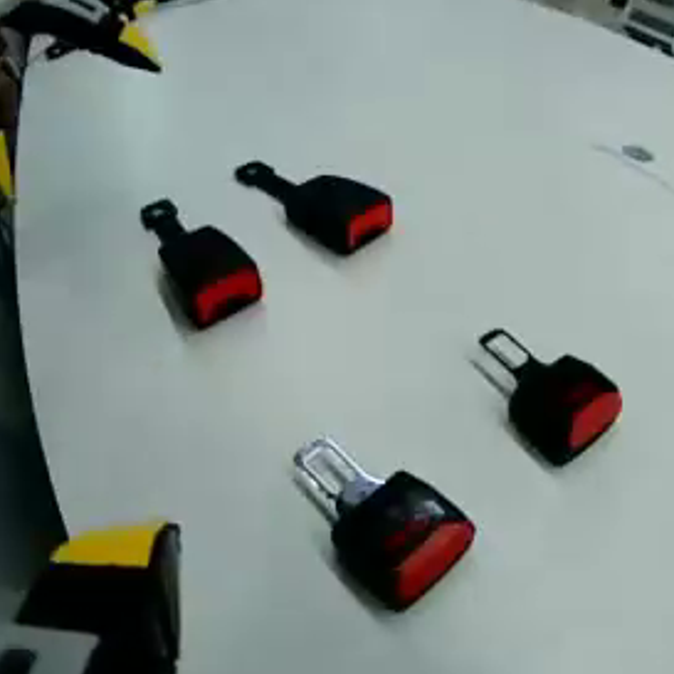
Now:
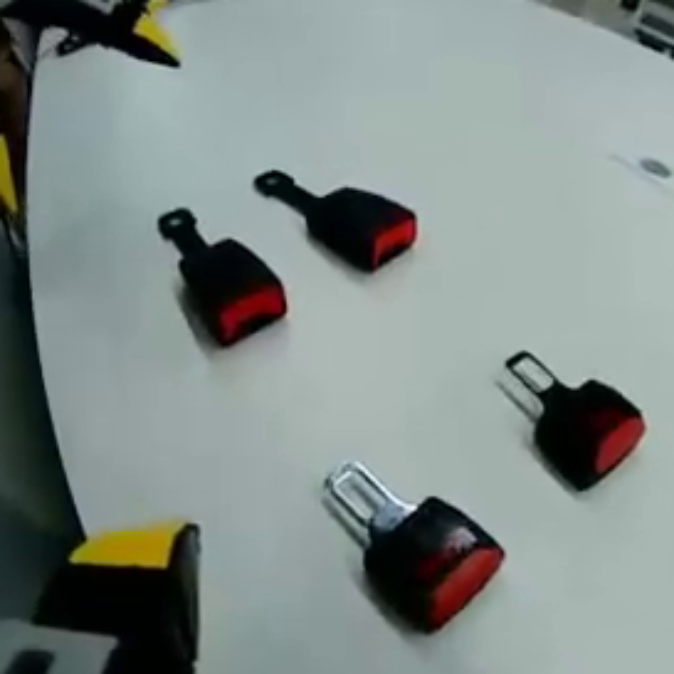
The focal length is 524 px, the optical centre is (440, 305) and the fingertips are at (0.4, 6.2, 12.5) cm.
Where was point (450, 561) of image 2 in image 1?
[419, 535]
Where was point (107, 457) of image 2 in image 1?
[87, 441]
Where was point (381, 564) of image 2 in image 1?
[349, 539]
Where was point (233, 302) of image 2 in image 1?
[210, 285]
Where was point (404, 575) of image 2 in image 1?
[373, 551]
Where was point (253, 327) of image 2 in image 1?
[229, 309]
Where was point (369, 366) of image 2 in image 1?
[342, 345]
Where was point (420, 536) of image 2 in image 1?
[389, 511]
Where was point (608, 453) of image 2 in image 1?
[583, 428]
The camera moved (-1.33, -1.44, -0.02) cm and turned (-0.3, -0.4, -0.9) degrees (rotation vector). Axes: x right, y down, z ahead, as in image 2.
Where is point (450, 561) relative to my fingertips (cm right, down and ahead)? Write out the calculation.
Same point in image 1: (419, 535)
Lens distortion: too large to triangulate
Depth by eye ≈ 19.9 cm
Right of the camera ≈ 0.4 cm
Down from the camera ≈ 10.7 cm
From the fingertips = (right, down, depth) − fingertips = (0.4, 10.7, 19.9) − (0.4, 6.2, 12.5) = (0.0, 4.5, 7.4) cm
If I closed now, would that point be between the fingertips? no
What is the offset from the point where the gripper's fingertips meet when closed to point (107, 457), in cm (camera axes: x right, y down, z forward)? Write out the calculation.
Same point in image 1: (87, 441)
Lens distortion: too large to triangulate
Depth by eye ≈ 23.2 cm
Right of the camera ≈ -18.0 cm
Down from the camera ≈ 8.2 cm
From the fingertips = (right, down, depth) − fingertips = (-18.0, 8.2, 23.2) − (0.4, 6.2, 12.5) = (-18.4, 2.0, 10.7) cm
If I closed now, would that point be between the fingertips? no
